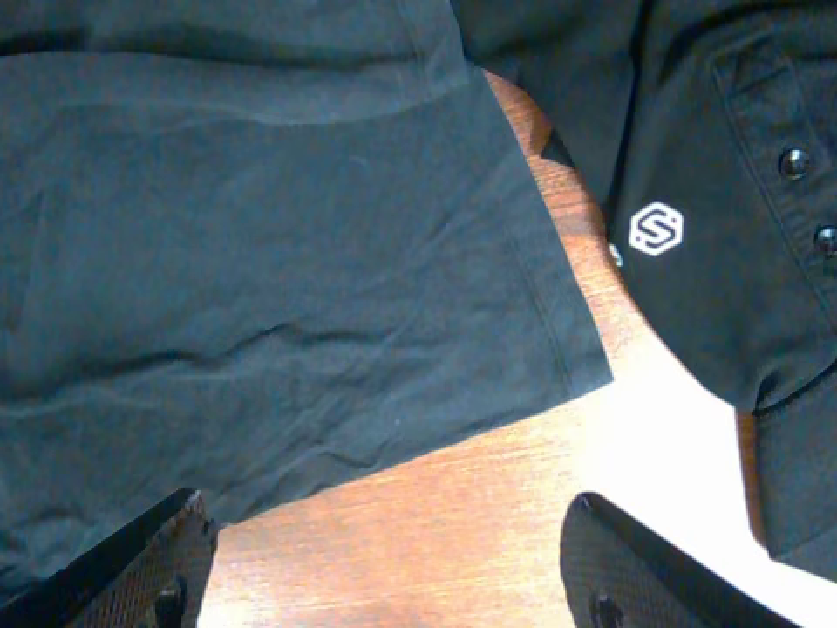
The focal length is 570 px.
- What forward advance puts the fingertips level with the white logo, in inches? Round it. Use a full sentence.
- The fingertips would draw even with the white logo after a forward move of 7 inches.
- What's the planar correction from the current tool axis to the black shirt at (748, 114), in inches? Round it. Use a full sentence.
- Aiming the tool tip at the black shirt at (748, 114) without moving forward requires 6 inches right and 2 inches up.
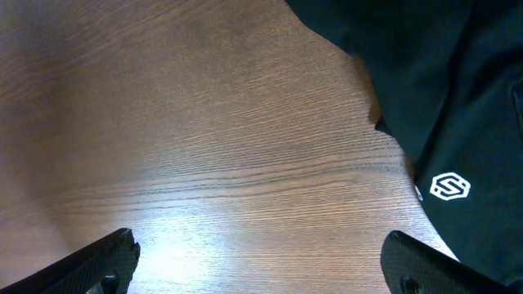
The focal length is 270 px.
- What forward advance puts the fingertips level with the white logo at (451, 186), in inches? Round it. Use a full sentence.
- The fingertips would draw even with the white logo at (451, 186) after a forward move of 3 inches.
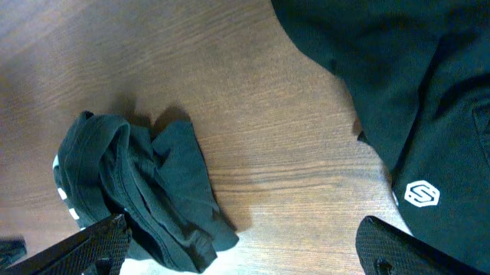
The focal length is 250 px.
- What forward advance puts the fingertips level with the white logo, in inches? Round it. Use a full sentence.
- The fingertips would draw even with the white logo after a forward move of 3 inches.
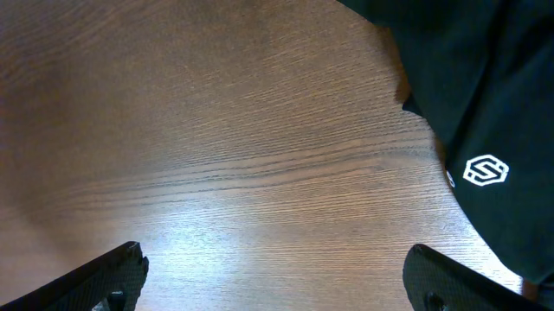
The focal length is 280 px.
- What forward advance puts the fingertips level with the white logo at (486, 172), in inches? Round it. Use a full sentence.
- The fingertips would draw even with the white logo at (486, 172) after a forward move of 3 inches.
